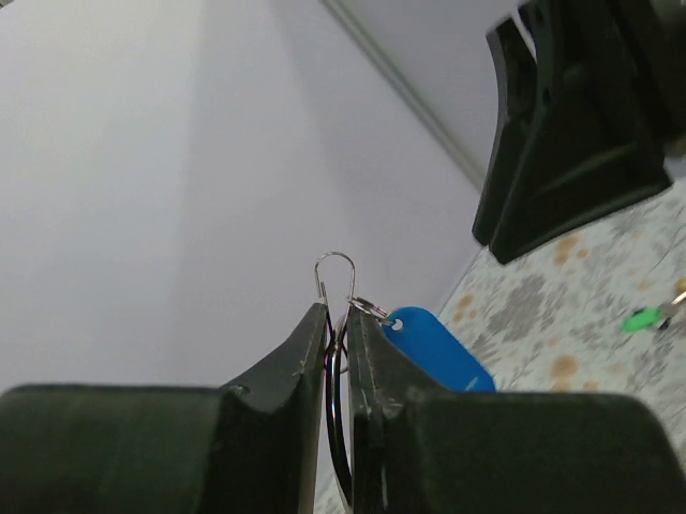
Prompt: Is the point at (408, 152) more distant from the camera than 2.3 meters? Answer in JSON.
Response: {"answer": false}

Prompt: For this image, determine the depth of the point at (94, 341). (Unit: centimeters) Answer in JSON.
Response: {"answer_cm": 64.1}

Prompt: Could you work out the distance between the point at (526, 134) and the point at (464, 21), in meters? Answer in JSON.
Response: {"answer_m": 0.650}

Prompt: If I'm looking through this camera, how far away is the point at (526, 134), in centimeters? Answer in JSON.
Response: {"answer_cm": 22.4}

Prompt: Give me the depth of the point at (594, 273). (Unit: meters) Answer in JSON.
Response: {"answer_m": 0.651}

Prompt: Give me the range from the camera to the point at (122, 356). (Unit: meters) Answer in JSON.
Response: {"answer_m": 0.656}

